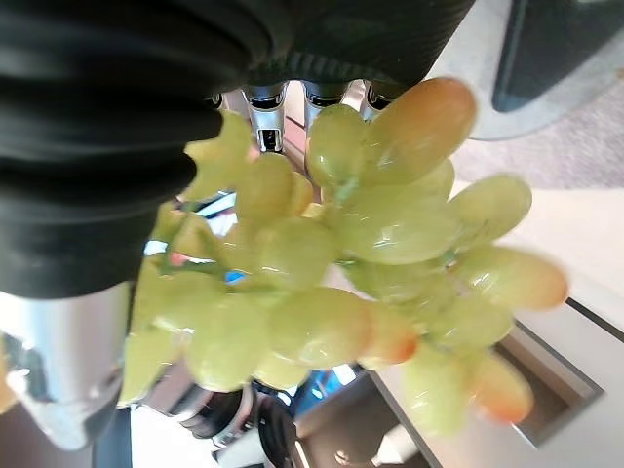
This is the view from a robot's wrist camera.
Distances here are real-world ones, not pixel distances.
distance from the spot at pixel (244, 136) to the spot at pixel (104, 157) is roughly 4.7 cm
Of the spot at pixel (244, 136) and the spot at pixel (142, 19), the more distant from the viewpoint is the spot at pixel (244, 136).
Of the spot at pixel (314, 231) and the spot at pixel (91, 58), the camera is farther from the spot at pixel (314, 231).
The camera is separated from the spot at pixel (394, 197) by 7.2 cm.
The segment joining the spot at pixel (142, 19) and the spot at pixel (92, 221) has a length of 3.0 cm.
